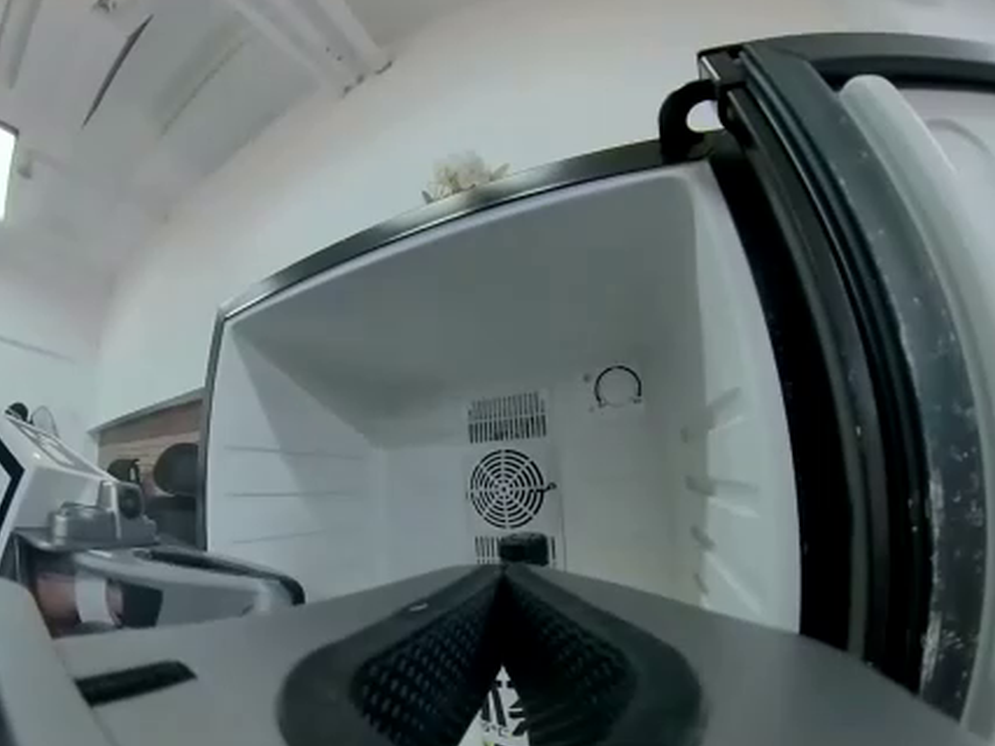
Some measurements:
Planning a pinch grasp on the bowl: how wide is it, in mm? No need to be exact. I can't see the bowl here.
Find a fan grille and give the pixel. x=509, y=488
